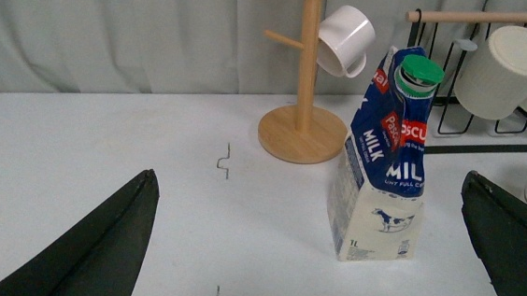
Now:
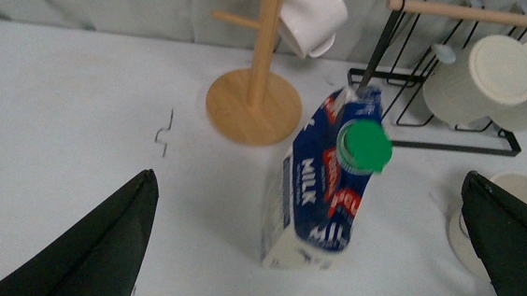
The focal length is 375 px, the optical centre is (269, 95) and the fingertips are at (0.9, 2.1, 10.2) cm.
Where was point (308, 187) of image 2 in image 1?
[374, 148]
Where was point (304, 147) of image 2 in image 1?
[361, 124]
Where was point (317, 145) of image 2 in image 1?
[373, 118]
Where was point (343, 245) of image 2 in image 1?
[419, 183]
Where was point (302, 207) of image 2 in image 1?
[373, 162]
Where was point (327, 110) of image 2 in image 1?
[377, 82]
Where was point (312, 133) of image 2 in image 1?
[367, 109]
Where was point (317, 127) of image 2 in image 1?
[371, 102]
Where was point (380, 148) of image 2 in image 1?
[435, 68]
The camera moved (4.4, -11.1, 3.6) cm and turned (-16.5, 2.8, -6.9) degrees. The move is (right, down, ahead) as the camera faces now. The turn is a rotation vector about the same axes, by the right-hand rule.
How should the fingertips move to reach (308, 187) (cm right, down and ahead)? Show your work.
Same point in image 1: (374, 148)
Lens distortion: small
Corrected for the turn = (374, 148) rotated by (16.5, -2.8, 6.9) degrees = (354, 51)
Disparity in y = 51 − 187 = -136 px
Pixels from centre = 51 − 95 = -44 px
Depth = (focal length × move down − pixels from centre × move ahead) ÷ disparity = (375 × (-11.1) − (-44) × 3.6) ÷ (-136) = (-4162.5 − (-158.4)) ÷ (-136) = -4004.1 ÷ (-136) = 29.4 cm
Right of the camera = (x − centre x) × depth ÷ focal length = (308 − 269) × 29.4 ÷ 375 = 3.1 cm
Down from the camera = (y − centre y) × depth ÷ focal length = (187 − 95) × 29.4 ÷ 375 = 7.2 cm
Offset = (right, down, depth) − fingertips = (3.1, 7.2, 29.4) − (0.9, 2.1, 10.2) = (2.2, 5.1, 19.2) cm
Would the fingertips close on that exact spot? no
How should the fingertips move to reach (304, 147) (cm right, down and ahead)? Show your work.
Same point in image 1: (361, 124)
Lens distortion: small
Corrected for the turn = (361, 124) rotated by (16.5, -2.8, 6.9) degrees = (345, 25)
Disparity in y = 25 − 147 = -122 px
Pixels from centre = 25 − 95 = -70 px
Depth = (focal length × move down − pixels from centre × move ahead) ÷ disparity = (375 × (-11.1) − (-70) × 3.6) ÷ (-122) = (-4162.5 − (-252)) ÷ (-122) = -3910.5 ÷ (-122) = 32.1 cm
Right of the camera = (x − centre x) × depth ÷ focal length = (304 − 269) × 32.1 ÷ 375 = 3.0 cm
Down from the camera = (y − centre y) × depth ÷ focal length = (147 − 95) × 32.1 ÷ 375 = 4.5 cm
Offset = (right, down, depth) − fingertips = (3.0, 4.5, 32.1) − (0.9, 2.1, 10.2) = (2.1, 2.4, 21.9) cm
Would the fingertips close on that exact spot? no
